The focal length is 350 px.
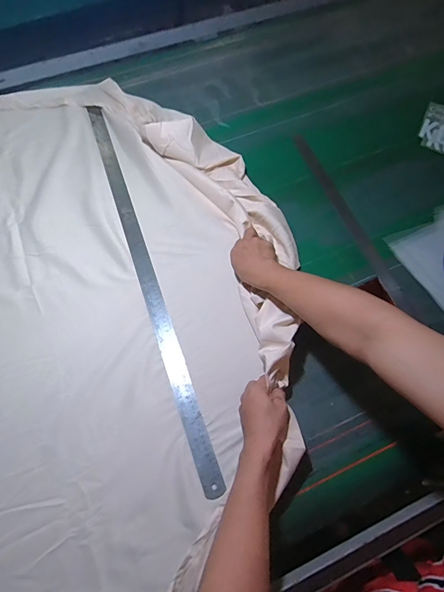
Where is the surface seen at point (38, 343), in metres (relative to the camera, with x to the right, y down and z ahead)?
(-0.340, 0.088, 0.652)

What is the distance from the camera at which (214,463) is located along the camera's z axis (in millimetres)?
574

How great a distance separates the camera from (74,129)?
34.44 inches

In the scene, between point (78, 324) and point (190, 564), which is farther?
point (78, 324)

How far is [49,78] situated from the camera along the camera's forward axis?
3.245 feet

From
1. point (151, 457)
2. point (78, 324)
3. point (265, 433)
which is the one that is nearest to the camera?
point (265, 433)

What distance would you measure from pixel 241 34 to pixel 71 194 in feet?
2.397

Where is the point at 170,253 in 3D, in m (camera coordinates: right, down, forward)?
(-0.109, -0.089, 0.740)

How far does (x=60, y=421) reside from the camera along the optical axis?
1.968 ft

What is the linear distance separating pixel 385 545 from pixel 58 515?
50.1 centimetres

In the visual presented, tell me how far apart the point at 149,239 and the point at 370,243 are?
0.465 m

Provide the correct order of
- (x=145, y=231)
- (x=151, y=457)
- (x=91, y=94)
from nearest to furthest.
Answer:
(x=151, y=457), (x=145, y=231), (x=91, y=94)

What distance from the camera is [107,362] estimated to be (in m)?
0.643

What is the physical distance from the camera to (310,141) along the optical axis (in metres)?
0.853

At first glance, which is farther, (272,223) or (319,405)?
(272,223)

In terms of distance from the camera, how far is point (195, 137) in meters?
0.774

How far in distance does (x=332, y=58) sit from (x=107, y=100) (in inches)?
24.73

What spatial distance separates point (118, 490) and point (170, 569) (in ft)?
0.442

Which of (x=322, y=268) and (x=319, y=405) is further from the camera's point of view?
(x=322, y=268)

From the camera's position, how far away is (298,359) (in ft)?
2.093

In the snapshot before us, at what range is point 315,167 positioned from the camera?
2.755 ft

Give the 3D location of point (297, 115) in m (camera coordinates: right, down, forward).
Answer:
(0.189, -0.450, 0.878)

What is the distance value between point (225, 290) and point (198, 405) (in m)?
0.221
